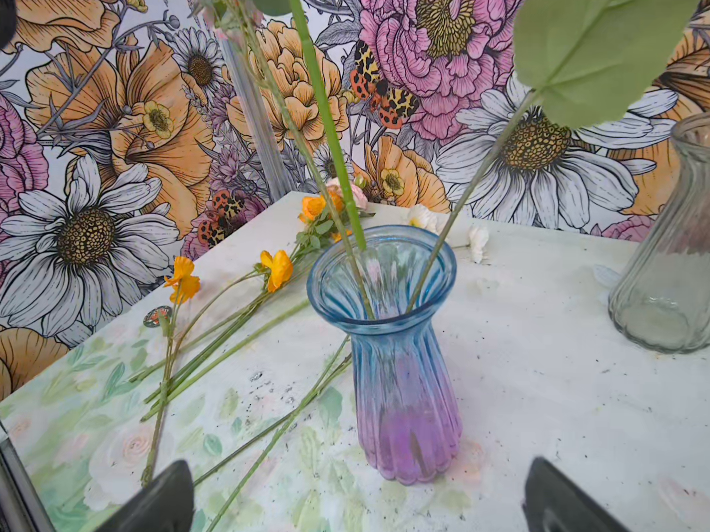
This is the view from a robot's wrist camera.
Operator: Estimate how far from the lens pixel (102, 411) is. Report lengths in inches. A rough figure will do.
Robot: 19 in
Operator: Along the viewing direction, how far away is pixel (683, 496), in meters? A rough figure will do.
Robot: 0.27 m
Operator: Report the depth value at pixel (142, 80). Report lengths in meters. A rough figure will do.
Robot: 0.67 m
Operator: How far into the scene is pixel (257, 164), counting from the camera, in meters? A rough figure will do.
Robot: 0.91 m
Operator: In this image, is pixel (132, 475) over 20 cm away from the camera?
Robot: Yes
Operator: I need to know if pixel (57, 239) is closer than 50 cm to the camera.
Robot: No
